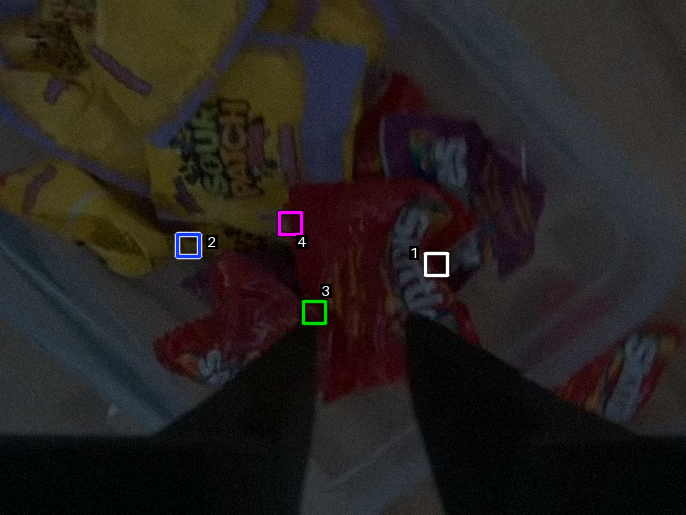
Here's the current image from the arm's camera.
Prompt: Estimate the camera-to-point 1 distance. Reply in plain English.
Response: The z-distance from the camera to point 1 is 6.6 inches.

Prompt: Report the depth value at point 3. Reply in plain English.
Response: Seen from the camera, point 3 lies at a depth of 6.5 inches.

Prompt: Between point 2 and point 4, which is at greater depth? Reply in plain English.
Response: Checking point 2 against point 4, the farther from the camera turns out to be point 2.

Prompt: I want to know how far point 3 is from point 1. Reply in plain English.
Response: The distance from point 3 to point 1 is 1.8 inches.

